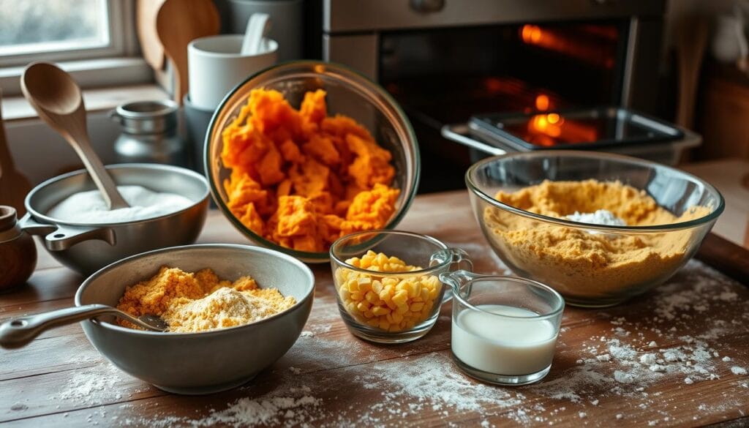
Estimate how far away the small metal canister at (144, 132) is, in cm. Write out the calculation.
Edges: (113, 144), (185, 144)
Physical size ≈ 12.4 cm
Apparent size = 185 − 113 = 72 px
Focal length ≈ 800 px
Depth = focal length × physical size ÷ apparent size = 800 × 12.4 ÷ 72 = 137.8 cm
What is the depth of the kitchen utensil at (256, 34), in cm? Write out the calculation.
Edges: (259, 12), (250, 55)
Physical size ≈ 7.8 cm
Apparent size = √((259 − 250)² + (55 − 12)²) = 44 px
Depth = focal length × physical size ÷ apparent size = 800 × 7.8 ÷ 44 = 141.8 cm
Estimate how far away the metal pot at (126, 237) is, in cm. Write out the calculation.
Edges: (30, 233), (205, 178)
Physical size ≈ 23.9 cm
Apparent size = √((205 − 30)² + (233 − 178)²) = 183 px
Depth = focal length × physical size ÷ apparent size = 800 × 23.9 ÷ 183 = 104.5 cm
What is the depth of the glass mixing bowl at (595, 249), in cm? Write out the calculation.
Edges: (470, 204), (725, 204)
Physical size ≈ 32.6 cm
Apparent size = 725 − 470 = 255 px
Depth = focal length × physical size ÷ apparent size = 800 × 32.6 ÷ 255 = 102.3 cm
